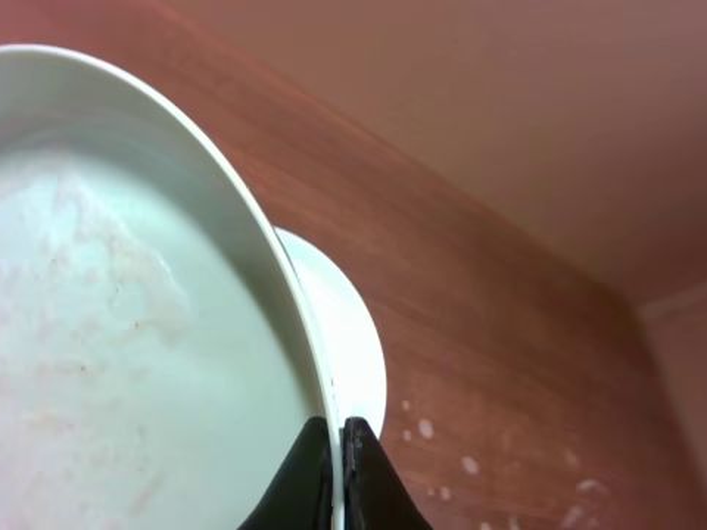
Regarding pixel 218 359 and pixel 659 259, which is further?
pixel 659 259

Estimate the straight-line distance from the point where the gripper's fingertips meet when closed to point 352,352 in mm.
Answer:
251

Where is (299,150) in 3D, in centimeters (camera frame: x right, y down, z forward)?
(-5.2, -11.0, 46.0)

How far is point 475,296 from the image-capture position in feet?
1.735

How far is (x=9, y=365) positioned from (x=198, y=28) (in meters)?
0.414

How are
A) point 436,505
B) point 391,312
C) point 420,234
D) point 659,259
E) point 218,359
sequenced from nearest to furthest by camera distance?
point 218,359 → point 436,505 → point 391,312 → point 420,234 → point 659,259

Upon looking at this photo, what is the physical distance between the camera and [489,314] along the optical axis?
529 millimetres

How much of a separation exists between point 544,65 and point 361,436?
0.498m

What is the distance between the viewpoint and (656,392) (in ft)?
2.316

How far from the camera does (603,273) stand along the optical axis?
760 millimetres

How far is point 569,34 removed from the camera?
0.456m

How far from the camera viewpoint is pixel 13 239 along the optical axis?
126 millimetres

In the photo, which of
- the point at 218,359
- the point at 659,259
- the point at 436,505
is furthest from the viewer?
the point at 659,259

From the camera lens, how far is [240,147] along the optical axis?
41.1cm

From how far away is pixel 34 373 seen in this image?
5.00 inches

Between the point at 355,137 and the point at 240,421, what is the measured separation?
0.465m

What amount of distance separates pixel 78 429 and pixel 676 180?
27.20 inches

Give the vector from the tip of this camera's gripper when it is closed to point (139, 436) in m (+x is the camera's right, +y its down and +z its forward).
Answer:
(-0.049, 0.008, 0.021)

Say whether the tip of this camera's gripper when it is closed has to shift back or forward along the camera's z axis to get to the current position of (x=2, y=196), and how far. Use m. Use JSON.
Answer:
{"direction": "forward", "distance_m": 0.031}

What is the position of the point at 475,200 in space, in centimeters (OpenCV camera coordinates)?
(16.0, -8.5, 64.0)

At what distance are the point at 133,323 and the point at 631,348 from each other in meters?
0.781

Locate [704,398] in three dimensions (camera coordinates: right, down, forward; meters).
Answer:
(0.506, 0.192, 0.703)

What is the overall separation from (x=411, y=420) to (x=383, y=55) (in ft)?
1.134

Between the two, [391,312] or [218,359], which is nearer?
[218,359]

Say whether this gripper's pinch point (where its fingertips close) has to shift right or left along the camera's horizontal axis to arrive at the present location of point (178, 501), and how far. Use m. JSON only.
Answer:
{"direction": "left", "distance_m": 0.038}

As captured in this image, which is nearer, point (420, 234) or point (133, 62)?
point (133, 62)

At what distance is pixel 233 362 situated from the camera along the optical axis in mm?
107
